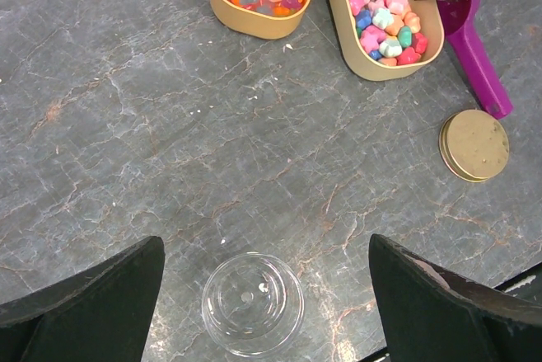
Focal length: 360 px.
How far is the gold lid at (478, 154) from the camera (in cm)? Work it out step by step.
Physical span ≈ 8.2 cm
Edges: (458, 113), (490, 178)
Span in the image = √((490 − 458)² + (178 − 113)²) = 72 px
Distance = focal length × physical span / span in the image = 360 × 8.2 / 72 = 41.0 cm
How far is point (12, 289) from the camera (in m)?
0.30
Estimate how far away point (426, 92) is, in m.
0.41
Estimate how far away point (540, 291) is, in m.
0.40
